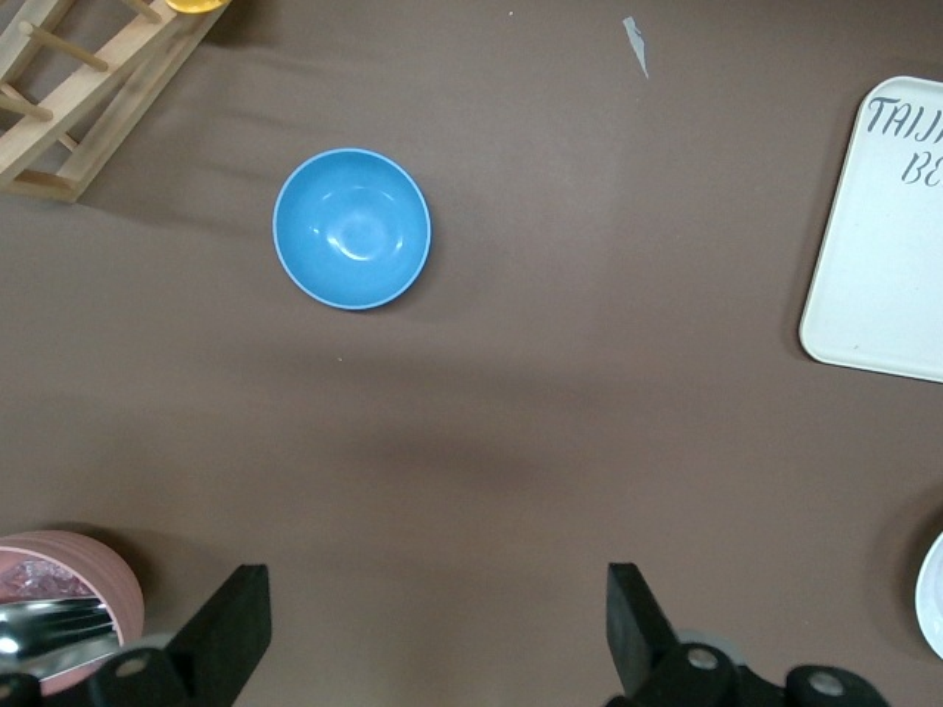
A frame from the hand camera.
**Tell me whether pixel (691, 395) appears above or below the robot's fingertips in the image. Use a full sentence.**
In the image, pixel (691, 395) is above the robot's fingertips.

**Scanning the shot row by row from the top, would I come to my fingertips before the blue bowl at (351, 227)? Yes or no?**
No.

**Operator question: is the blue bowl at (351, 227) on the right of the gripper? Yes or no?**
No

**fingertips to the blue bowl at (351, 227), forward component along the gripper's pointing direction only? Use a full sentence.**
Measured along the approach axis, the fingertips are short of the blue bowl at (351, 227) by 37.5 cm.

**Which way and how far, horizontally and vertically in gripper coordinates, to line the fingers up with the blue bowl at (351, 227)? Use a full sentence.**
The sideways and vertical offset from the gripper's axis to the blue bowl at (351, 227) is 10.5 cm left and 15.2 cm up.

